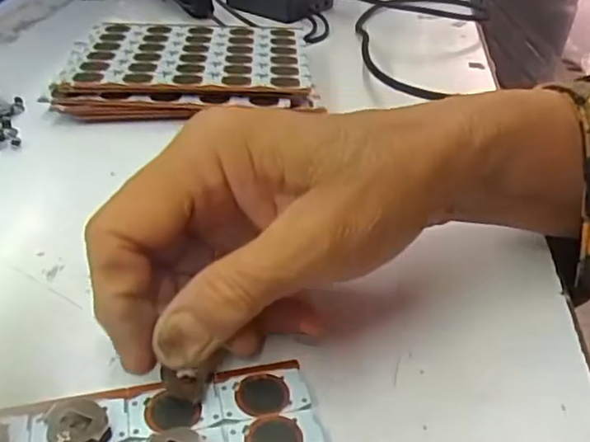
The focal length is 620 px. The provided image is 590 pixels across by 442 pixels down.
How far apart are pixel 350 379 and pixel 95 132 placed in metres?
0.225

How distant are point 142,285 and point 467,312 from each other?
13.4cm

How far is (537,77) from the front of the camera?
205.6cm

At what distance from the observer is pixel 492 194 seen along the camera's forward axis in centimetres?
23.8

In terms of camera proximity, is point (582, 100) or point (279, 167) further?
point (582, 100)

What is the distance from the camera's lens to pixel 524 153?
0.231 meters

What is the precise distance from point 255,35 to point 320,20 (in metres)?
0.104

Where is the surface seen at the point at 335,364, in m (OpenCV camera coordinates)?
(0.015, 0.052, 0.226)

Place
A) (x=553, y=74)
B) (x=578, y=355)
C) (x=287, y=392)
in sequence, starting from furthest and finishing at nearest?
(x=553, y=74), (x=578, y=355), (x=287, y=392)

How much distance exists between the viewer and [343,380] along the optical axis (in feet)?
0.724

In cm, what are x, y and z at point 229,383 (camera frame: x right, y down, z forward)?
(-2.3, 5.6, 21.5)

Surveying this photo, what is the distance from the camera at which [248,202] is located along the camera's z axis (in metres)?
0.201

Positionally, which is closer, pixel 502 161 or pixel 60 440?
pixel 60 440

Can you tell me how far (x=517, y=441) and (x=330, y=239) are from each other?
9.3 cm

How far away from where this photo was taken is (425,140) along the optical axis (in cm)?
20.5

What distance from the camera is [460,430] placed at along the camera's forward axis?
206 mm

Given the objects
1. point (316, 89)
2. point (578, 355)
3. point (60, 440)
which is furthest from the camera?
point (316, 89)

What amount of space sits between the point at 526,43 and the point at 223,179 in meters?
2.012

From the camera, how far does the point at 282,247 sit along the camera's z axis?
192 mm

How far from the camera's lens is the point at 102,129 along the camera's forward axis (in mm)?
363

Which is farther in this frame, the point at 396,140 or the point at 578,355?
the point at 578,355

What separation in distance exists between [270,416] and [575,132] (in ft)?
0.504

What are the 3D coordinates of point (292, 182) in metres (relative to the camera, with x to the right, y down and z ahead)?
(-0.001, -0.012, 0.197)
